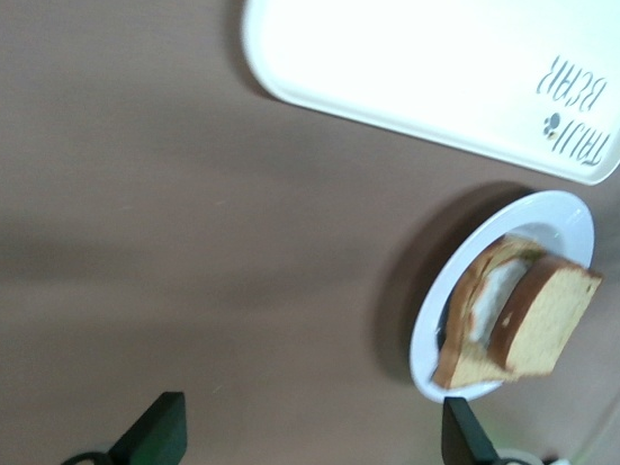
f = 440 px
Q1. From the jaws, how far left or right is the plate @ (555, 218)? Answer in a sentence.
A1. For the fingers to line up with the plate @ (555, 218), the hand should shift 192 millimetres right.

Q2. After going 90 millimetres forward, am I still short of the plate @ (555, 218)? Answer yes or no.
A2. Yes

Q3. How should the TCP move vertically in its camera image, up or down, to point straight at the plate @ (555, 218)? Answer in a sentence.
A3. In the camera picture, the jaws need to travel toward the plate @ (555, 218) by going up.

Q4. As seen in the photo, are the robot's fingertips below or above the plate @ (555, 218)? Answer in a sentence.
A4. The robot's fingertips appear below the plate @ (555, 218) in the photo.

